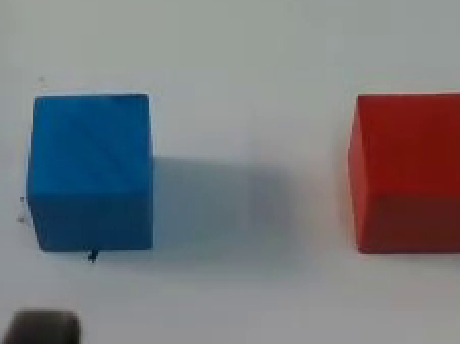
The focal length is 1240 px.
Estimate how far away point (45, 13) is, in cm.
61.2
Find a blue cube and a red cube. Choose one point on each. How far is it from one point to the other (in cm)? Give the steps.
Blue cube: at (92, 145), depth ≈ 50.4 cm
Red cube: at (418, 151), depth ≈ 49.2 cm
Offset across the image ≈ 12.9 cm
Depth offset = 50.4 − 49.2 = 1.2 cm
Total distance = √(offset across the image² + depth offset²) = √(12.9² + 1.2²) = 13.0 cm
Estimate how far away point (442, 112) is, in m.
0.50
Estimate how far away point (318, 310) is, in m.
0.51
